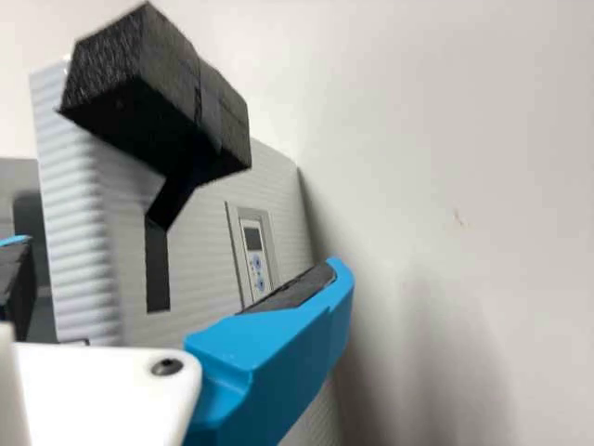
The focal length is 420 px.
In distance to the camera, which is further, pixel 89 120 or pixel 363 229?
pixel 363 229

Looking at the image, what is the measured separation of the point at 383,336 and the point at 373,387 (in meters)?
0.05

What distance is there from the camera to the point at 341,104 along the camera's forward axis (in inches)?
16.70

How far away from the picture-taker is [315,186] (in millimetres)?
437

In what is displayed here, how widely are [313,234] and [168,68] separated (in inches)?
9.98

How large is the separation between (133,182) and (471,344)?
27.9cm

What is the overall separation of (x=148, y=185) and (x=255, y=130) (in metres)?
0.25

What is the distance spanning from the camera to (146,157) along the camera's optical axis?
9.75 inches

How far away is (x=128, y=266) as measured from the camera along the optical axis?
0.23 metres

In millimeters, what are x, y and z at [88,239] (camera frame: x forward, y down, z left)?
(223, 9, 110)

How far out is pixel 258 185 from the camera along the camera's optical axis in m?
0.37

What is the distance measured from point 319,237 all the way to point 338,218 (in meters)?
0.03

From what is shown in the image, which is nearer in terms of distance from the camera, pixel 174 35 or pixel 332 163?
pixel 174 35

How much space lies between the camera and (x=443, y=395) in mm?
353

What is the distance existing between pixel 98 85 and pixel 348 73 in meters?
0.27

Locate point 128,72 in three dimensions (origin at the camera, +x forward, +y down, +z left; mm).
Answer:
(197, -70, 79)

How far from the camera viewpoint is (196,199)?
0.972 ft

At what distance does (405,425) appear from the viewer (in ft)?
1.22

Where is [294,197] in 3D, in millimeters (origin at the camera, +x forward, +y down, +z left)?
(430, -26, 2)

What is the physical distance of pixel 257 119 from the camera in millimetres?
485

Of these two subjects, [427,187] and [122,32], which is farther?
[427,187]
